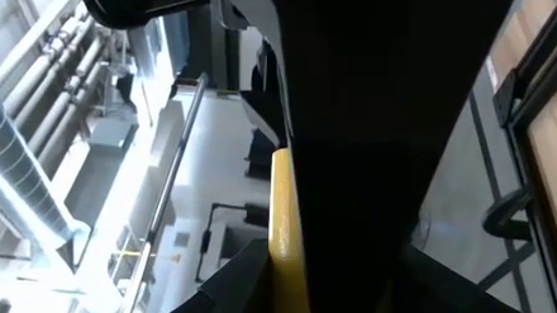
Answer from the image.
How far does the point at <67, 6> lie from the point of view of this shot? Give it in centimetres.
about 413.2 cm
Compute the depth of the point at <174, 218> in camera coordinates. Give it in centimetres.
about 494.2 cm
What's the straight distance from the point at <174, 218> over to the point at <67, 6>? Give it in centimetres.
about 247.5 cm
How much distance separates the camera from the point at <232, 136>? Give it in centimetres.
about 540.7 cm
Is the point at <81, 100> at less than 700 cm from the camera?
yes
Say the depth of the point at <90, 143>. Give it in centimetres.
about 451.2 cm
